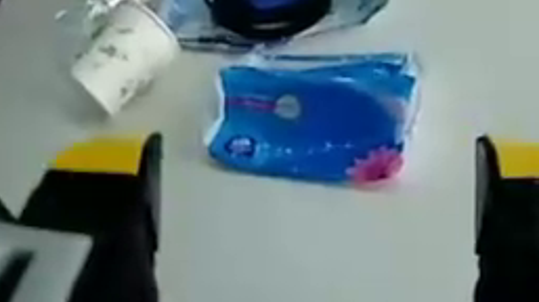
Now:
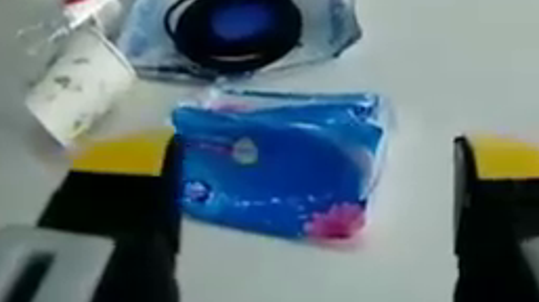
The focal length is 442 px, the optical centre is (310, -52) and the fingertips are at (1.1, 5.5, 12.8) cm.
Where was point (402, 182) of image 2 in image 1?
[435, 127]
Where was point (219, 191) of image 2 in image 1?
[264, 144]
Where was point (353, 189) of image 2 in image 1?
[389, 135]
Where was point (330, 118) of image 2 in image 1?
[364, 74]
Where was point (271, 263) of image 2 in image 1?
[313, 206]
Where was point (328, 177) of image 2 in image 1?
[365, 125]
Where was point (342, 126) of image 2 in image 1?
[377, 80]
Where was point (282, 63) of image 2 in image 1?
[315, 29]
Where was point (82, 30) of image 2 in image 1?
[125, 4]
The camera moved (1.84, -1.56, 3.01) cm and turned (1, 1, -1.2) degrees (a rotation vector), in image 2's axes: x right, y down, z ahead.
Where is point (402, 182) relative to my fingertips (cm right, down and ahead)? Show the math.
Match in image 1: (435, 127)
Lens distortion: too large to triangulate
Estimated depth ≈ 23.4 cm
Right of the camera ≈ 5.5 cm
Down from the camera ≈ 14.1 cm
From the fingertips = (right, down, depth) − fingertips = (5.5, 14.1, 23.4) − (1.1, 5.5, 12.8) = (4.4, 8.6, 10.6) cm
Would closing now pinch that exact spot? no
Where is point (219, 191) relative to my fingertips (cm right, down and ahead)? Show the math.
Match in image 1: (264, 144)
Lens distortion: too large to triangulate
Estimated depth ≈ 23.8 cm
Right of the camera ≈ -5.6 cm
Down from the camera ≈ 15.0 cm
From the fingertips = (right, down, depth) − fingertips = (-5.6, 15.0, 23.8) − (1.1, 5.5, 12.8) = (-6.7, 9.5, 11.0) cm
Would closing now pinch that exact spot? no
